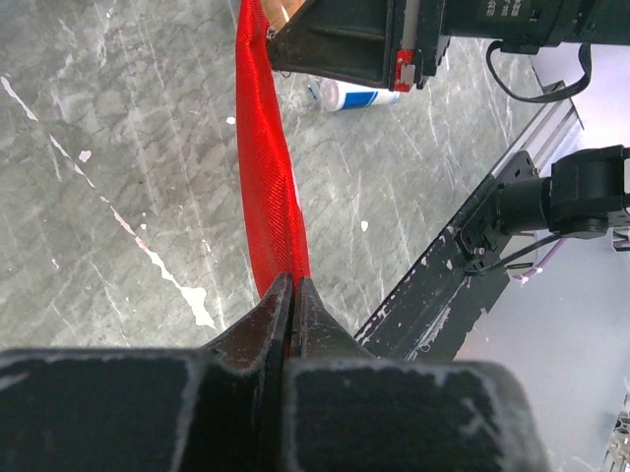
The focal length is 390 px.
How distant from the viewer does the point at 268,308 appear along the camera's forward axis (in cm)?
10.7

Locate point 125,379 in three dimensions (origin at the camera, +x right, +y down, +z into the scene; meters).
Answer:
(-0.016, 0.012, 0.033)

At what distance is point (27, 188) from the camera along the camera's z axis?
241 millimetres

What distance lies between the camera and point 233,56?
32.3 centimetres

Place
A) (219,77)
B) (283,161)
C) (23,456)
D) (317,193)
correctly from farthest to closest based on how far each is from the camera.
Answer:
(317,193)
(219,77)
(283,161)
(23,456)

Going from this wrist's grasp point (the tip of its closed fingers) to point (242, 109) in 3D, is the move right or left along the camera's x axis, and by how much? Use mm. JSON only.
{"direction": "left", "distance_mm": 33}

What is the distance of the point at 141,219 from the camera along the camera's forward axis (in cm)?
27.6

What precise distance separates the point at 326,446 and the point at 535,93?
69.1 cm

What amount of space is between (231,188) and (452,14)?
0.20 meters

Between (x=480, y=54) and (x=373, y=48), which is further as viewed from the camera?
(x=480, y=54)

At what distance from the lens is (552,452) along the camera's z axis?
533 mm

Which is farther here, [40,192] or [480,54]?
[480,54]

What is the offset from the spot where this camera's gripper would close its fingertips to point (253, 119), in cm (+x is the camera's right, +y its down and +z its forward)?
(-2.8, -7.1, 1.8)

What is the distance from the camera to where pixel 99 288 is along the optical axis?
0.26 m

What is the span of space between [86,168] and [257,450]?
0.844 ft

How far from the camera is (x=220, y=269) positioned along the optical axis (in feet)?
1.00

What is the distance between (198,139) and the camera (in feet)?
0.99

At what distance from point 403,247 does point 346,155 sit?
114mm

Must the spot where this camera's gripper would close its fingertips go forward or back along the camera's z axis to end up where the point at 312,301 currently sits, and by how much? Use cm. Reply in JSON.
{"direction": "back", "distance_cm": 3.5}

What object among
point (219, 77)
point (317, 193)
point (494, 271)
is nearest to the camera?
point (219, 77)

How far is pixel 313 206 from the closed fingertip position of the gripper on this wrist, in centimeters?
21.0

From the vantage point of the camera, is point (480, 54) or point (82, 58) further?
point (480, 54)

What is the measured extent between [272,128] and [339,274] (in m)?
0.22

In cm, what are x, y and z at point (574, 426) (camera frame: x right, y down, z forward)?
(39.0, 28.2, 57.1)

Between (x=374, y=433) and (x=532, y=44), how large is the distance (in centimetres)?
20.6

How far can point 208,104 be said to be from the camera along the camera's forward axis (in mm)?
308

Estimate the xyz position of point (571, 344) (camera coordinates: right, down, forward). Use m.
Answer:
(0.393, 0.162, 0.583)
